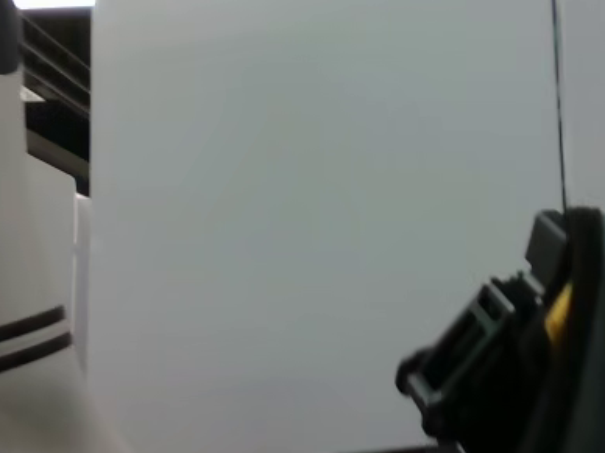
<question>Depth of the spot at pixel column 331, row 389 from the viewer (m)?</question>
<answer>0.684 m</answer>
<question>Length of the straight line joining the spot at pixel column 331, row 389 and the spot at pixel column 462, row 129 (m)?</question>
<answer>0.216 m</answer>
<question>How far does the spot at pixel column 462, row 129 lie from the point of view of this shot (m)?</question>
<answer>0.704 m</answer>
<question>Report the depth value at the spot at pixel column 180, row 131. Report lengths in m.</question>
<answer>0.756 m</answer>
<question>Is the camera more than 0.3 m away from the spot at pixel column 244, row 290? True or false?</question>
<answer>True</answer>
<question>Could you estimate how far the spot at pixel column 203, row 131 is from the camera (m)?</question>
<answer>0.749 m</answer>
